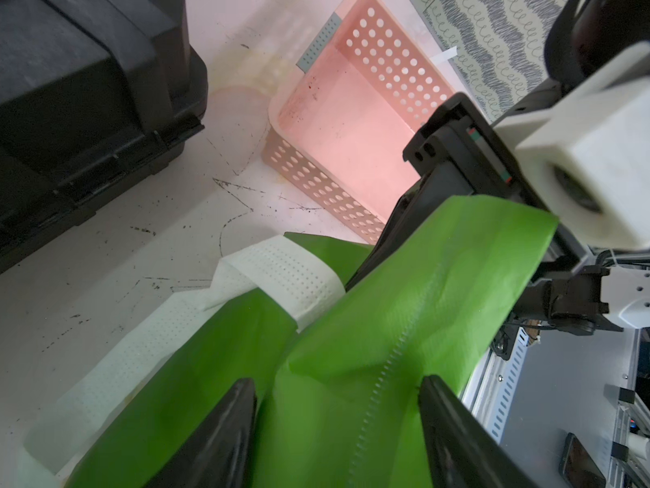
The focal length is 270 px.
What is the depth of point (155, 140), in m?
0.173
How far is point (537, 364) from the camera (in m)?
0.523
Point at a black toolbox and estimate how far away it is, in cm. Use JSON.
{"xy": [81, 80], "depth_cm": 11.4}
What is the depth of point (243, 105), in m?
0.309
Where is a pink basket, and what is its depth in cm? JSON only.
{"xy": [349, 110], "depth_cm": 37.6}
